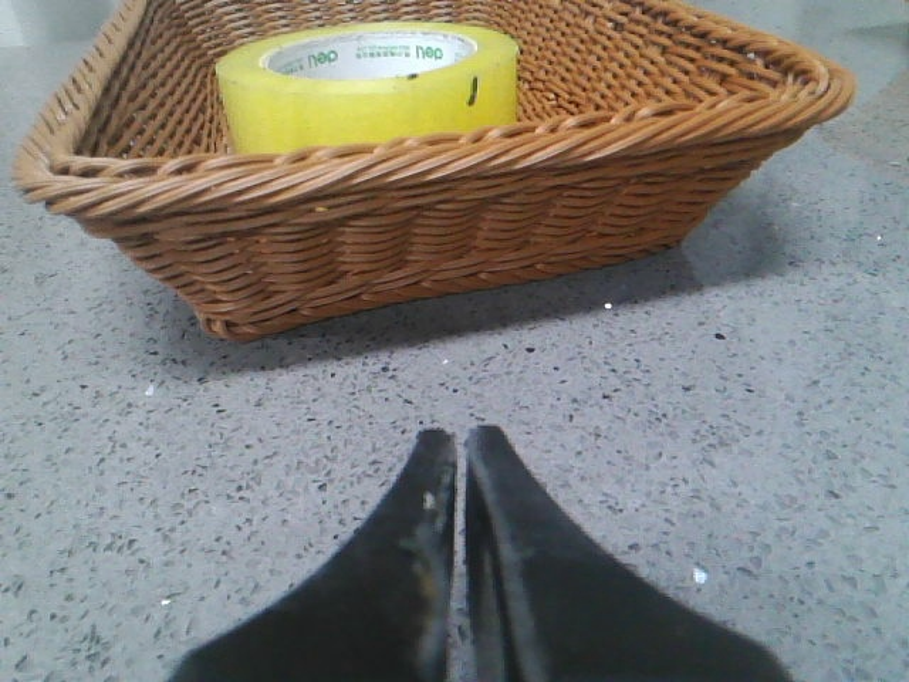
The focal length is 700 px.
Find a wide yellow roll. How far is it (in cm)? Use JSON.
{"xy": [367, 90], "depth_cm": 22.3}
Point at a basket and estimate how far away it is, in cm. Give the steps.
Location: (426, 199)
Endpoints: (14, 170), (752, 170)
Size in pixels = 752 − 14 = 738 px
Physical size ≈ 20.8 cm
Distance from the camera = focal length × physical size / size in pixels = 700 × 20.8 / 738 = 19.7 cm
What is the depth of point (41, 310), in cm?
24.0
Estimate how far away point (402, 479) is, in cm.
9.3
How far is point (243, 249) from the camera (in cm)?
18.8
